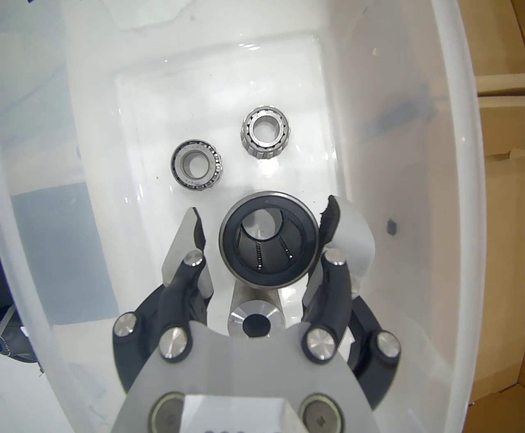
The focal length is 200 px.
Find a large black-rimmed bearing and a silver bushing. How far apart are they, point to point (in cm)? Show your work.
Large black-rimmed bearing: at (195, 161), depth ≈ 15.3 cm
Silver bushing: at (265, 133), depth ≈ 15.3 cm
Gap across the image ≈ 5.9 cm
Depth gap = 15.3 - 15.3 = 0.0 cm
Distance = √(gap across the image² + depth gap²) = √(5.9² + 0.0²) = 5.9 cm
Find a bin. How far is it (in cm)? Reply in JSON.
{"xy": [104, 85], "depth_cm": 15.3}
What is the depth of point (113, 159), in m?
0.161
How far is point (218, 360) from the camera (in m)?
0.054
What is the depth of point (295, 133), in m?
0.158
